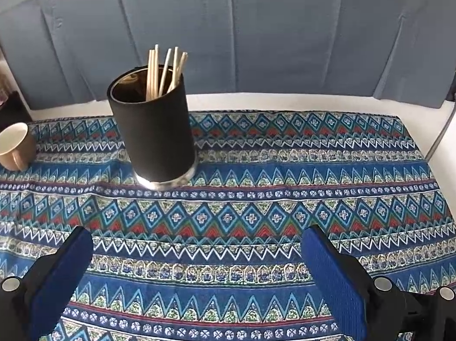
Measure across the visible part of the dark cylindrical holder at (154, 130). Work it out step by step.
Physical size ≈ 19.4 cm
Edge pixels: (142, 67), (162, 190)
Size in the image = √((162 - 142)² + (190 - 67)²) = 125 px
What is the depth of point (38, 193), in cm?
43.6
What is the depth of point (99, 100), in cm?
62.0
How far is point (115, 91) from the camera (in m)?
0.359
